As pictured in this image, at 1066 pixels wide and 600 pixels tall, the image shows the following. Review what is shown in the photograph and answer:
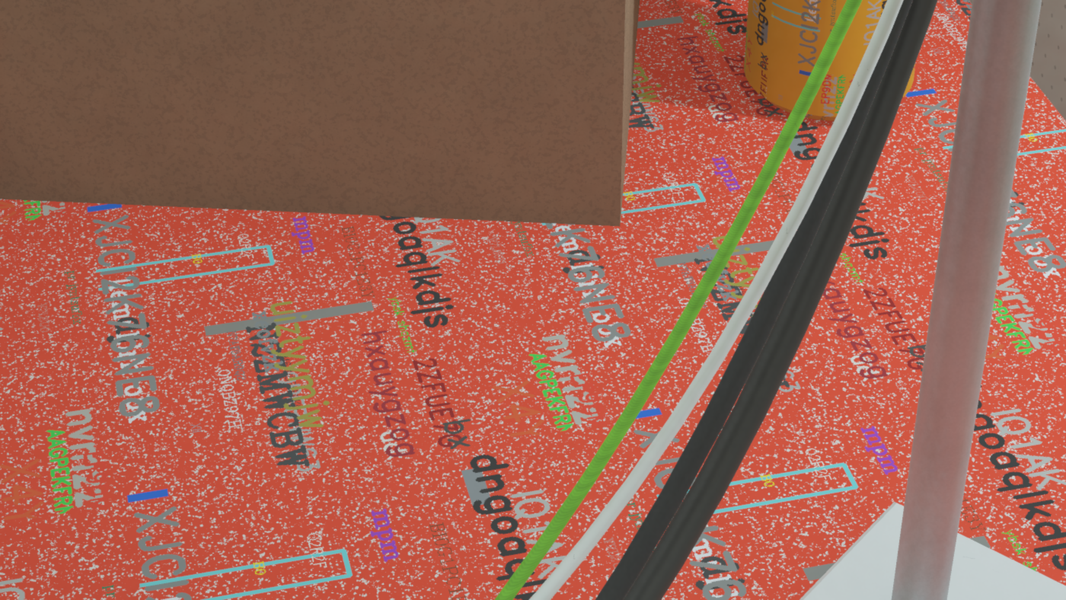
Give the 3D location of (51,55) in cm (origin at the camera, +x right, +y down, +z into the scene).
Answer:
(-19.9, -10.1, 89.6)

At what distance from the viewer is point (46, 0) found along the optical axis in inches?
34.64

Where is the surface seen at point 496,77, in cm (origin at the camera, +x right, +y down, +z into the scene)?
(-1.5, -9.1, 88.5)

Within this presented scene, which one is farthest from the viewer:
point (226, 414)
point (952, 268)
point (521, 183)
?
point (521, 183)

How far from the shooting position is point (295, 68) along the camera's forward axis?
890 mm

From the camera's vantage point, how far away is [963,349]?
0.636 metres

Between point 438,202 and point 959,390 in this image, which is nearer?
point 959,390

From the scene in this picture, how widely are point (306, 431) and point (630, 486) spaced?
13.19 inches

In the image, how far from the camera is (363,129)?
2.971ft

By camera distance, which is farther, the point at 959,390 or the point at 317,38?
the point at 317,38

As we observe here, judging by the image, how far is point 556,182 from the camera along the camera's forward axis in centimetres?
91.4

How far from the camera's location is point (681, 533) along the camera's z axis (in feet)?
1.761

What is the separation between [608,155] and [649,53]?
0.147 metres

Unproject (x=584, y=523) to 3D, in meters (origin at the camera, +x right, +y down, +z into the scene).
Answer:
(0.019, 0.081, 0.781)

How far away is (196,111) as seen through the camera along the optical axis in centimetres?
90.7

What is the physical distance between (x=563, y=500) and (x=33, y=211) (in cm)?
29.2

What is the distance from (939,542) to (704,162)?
0.315 metres

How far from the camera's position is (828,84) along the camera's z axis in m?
0.971

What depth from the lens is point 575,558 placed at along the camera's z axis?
1.627 ft

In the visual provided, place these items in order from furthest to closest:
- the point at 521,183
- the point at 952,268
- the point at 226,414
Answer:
the point at 521,183, the point at 226,414, the point at 952,268

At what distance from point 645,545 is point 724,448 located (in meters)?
0.035

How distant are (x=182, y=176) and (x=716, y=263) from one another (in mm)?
474
